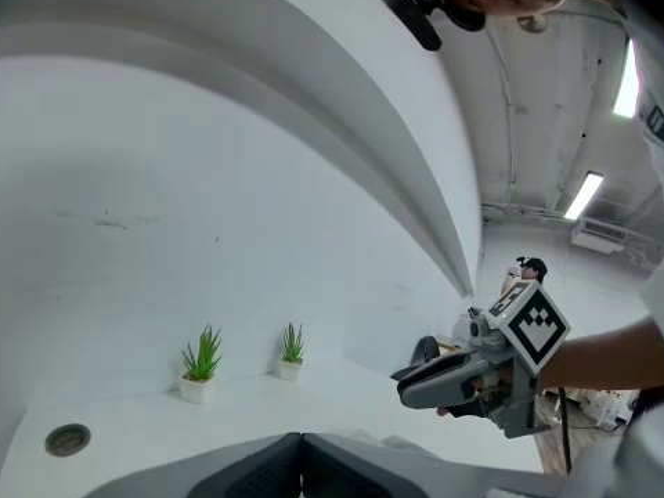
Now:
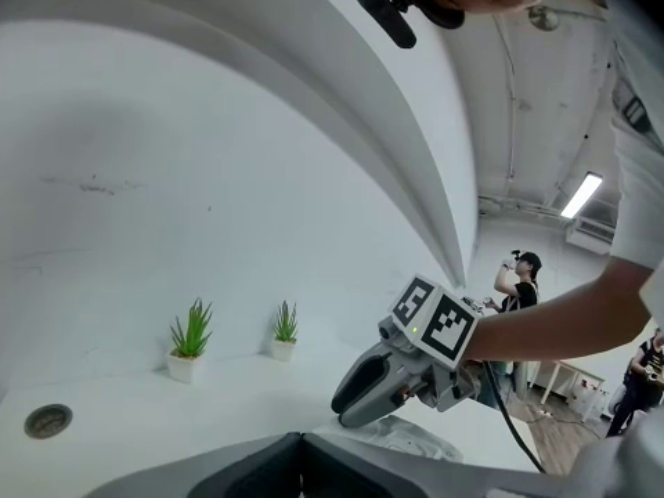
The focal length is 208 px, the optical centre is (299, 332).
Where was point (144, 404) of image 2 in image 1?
[158, 425]
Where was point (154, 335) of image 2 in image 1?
[166, 359]
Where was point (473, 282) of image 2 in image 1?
[481, 291]
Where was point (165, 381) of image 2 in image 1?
[177, 402]
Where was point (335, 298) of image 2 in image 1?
[340, 317]
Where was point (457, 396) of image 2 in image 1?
moved
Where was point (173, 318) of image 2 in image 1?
[185, 345]
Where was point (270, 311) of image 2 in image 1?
[276, 334]
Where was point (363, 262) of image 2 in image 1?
[367, 280]
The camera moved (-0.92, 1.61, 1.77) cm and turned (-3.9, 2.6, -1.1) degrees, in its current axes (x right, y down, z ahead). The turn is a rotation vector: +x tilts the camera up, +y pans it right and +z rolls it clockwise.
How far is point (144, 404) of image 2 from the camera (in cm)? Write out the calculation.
Same point in image 1: (158, 425)
Lens distortion: too large to triangulate
Estimated depth: about 24.4 cm
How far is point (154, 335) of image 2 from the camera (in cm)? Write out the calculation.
Same point in image 1: (166, 359)
Lens distortion: too large to triangulate
Estimated depth: about 31.1 cm
